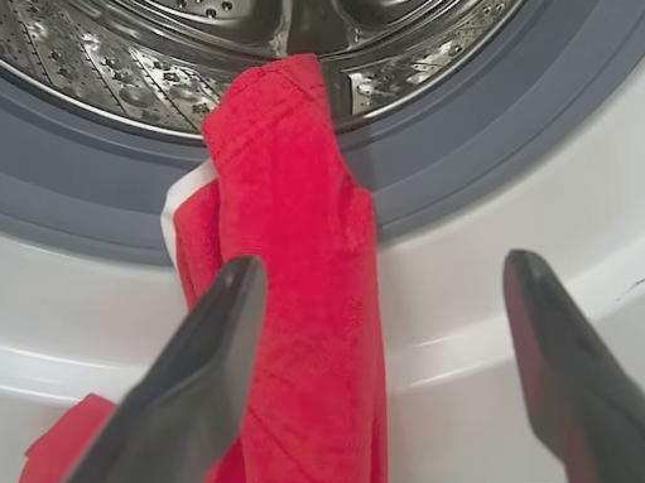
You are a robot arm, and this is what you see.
**Question:** ok so the point at [549, 399] and the point at [413, 202], which one is further away from the camera in this shot
Reply in plain English.
**Answer:** Between the point at [549, 399] and the point at [413, 202], the greater distance from the camera belongs to the point at [413, 202].

**Question:** ok so the point at [169, 28] and the point at [627, 424], which one is further away from the camera in this shot
Reply in plain English.
**Answer:** Between the point at [169, 28] and the point at [627, 424], the greater distance from the camera belongs to the point at [169, 28].

**Question:** ok so the point at [630, 418] and the point at [80, 370], which one is further away from the camera in this shot
Reply in plain English.
**Answer:** Between the point at [630, 418] and the point at [80, 370], the greater distance from the camera belongs to the point at [80, 370].

**Question:** Less than 60 centimeters between the lens and the point at [33, 143]? (yes/no)
**Answer:** yes

